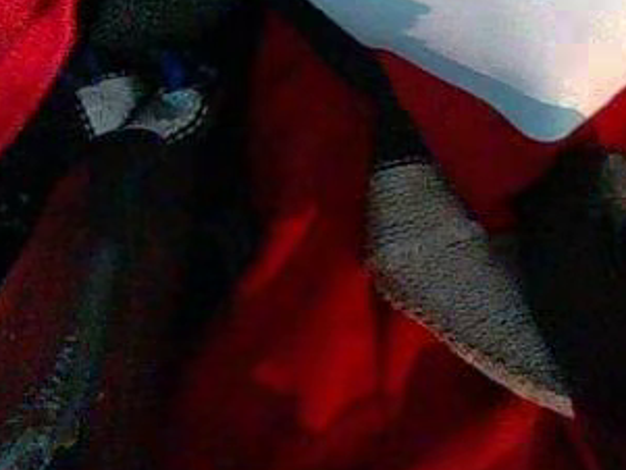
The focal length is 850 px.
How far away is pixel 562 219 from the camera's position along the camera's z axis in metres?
0.090

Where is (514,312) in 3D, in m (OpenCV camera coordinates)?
(0.023, 0.009, 0.098)

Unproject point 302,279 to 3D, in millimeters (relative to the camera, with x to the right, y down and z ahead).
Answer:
(-1, 5, 109)

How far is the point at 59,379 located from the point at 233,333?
5.0 centimetres

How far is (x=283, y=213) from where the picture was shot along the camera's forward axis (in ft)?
0.356

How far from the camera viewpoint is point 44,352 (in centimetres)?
6.3

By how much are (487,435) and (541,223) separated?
29mm

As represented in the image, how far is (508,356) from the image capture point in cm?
9.8

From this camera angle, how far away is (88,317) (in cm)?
6.6

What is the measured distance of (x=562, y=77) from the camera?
0.089m

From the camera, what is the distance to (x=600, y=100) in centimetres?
9.1

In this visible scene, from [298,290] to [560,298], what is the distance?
0.033 metres

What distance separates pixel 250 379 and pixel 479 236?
0.035m

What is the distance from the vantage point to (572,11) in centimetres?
8.3

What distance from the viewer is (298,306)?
0.361 feet

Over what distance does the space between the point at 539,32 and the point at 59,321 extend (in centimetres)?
5.4

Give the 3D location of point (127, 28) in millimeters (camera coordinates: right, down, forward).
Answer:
(-23, -26, 102)

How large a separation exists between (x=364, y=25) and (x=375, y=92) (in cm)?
1.0
